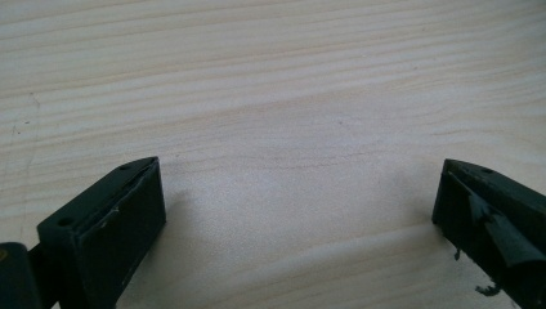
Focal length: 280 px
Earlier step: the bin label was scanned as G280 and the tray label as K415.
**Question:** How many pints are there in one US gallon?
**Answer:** There are eight pints in one US gallon.

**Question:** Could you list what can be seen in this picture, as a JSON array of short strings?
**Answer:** ["left black gripper finger", "right black gripper finger", "pale wood-grain surface"]

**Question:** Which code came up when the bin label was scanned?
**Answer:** The bin label was G280.

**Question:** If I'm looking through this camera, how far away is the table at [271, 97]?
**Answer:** 146 mm

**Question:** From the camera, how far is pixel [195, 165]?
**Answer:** 132 mm

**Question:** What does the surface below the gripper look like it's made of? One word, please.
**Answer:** Wood

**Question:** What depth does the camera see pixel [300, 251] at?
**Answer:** 120 mm

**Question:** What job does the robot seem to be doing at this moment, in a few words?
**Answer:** No clear task; gripper open, holding nothing

